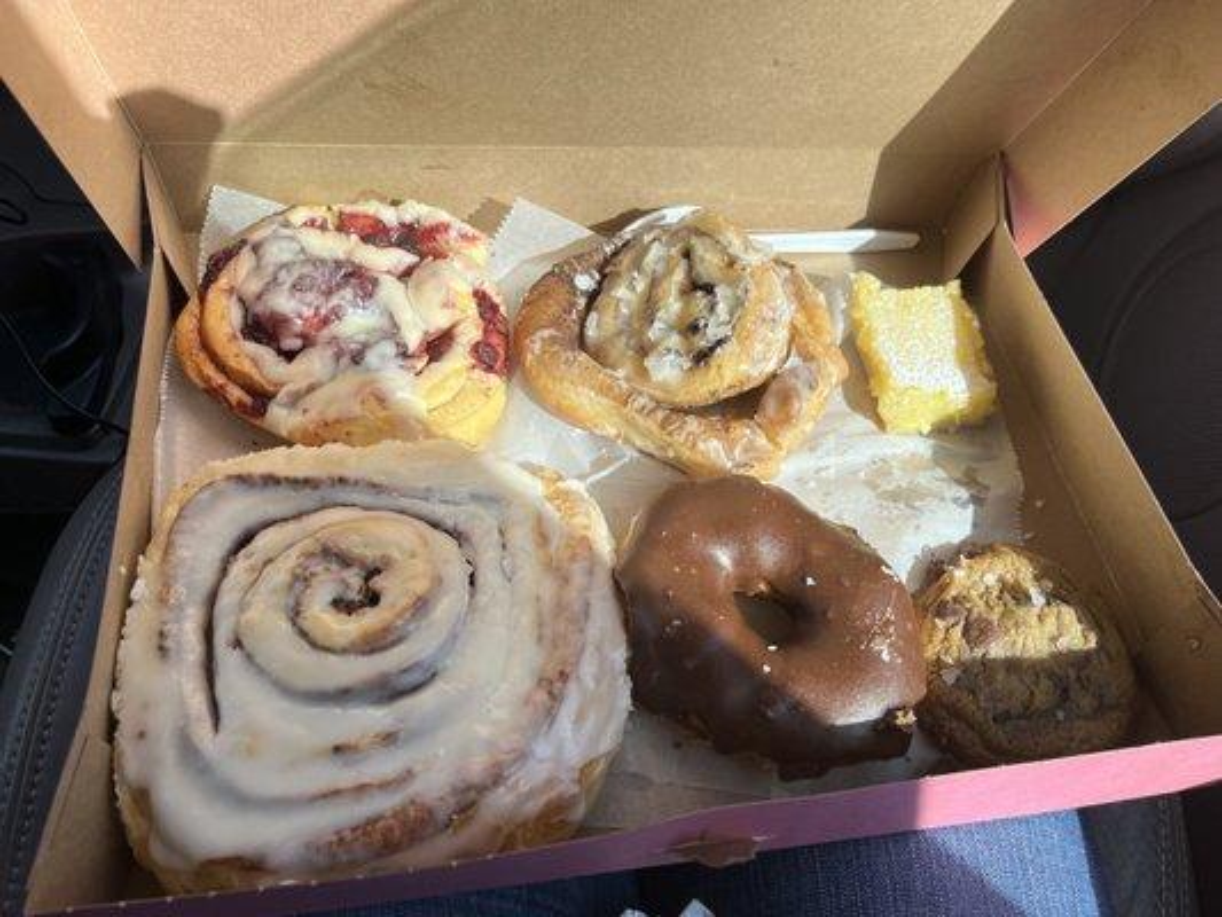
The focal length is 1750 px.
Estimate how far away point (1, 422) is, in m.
0.56
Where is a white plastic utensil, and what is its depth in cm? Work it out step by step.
Position in the image: (796, 237)
Endpoints: (629, 223), (915, 246)
Span in pixels = √((915 − 629)² + (246 − 223)²) = 287 px
Physical span ≈ 9.9 cm
Distance = focal length × physical span ÷ span in pixels = 1750 × 9.9 ÷ 287 = 60.4 cm
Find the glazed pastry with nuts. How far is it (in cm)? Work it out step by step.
Position in the image: (682, 347)
Endpoints: (519, 312), (842, 379)
Span in pixels = √((842 − 519)² + (379 − 312)²) = 330 px
Physical span ≈ 10.4 cm
Distance = focal length × physical span ÷ span in pixels = 1750 × 10.4 ÷ 330 = 55.2 cm
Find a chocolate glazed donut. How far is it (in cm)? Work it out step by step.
Position in the image: (757, 675)
Endpoints: (640, 523), (906, 741)
Span in pixels = √((906 − 640)² + (741 − 523)²) = 344 px
Physical span ≈ 9.7 cm
Distance = focal length × physical span ÷ span in pixels = 1750 × 9.7 ÷ 344 = 49.3 cm
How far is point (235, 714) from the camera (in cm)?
45.7
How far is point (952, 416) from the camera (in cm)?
56.2
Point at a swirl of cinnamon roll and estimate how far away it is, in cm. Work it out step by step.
Position in the image: (365, 665)
Endpoints: (118, 743), (613, 588)
Span in pixels = √((613 − 118)² + (743 − 588)²) = 519 px
Physical span ≈ 13.8 cm
Distance = focal length × physical span ÷ span in pixels = 1750 × 13.8 ÷ 519 = 46.5 cm
